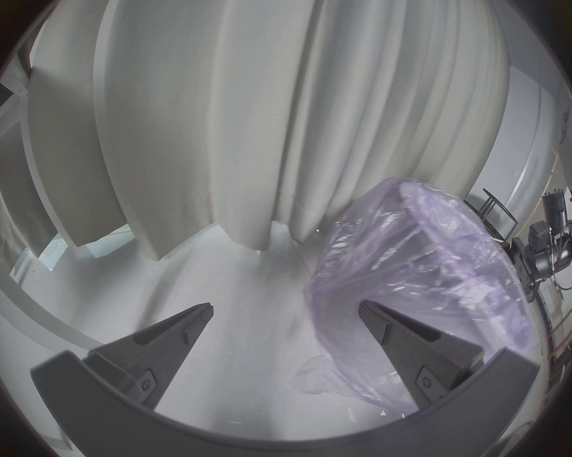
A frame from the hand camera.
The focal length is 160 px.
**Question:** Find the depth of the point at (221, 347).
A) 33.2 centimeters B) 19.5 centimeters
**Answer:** B) 19.5 centimeters

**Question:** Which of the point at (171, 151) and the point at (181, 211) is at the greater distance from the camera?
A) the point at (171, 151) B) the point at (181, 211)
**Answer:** B) the point at (181, 211)

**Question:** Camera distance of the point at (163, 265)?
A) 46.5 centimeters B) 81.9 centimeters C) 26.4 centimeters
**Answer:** C) 26.4 centimeters

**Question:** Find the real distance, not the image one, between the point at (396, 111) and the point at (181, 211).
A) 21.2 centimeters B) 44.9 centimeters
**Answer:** B) 44.9 centimeters

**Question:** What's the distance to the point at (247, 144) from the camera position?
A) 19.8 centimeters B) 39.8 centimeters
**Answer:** A) 19.8 centimeters

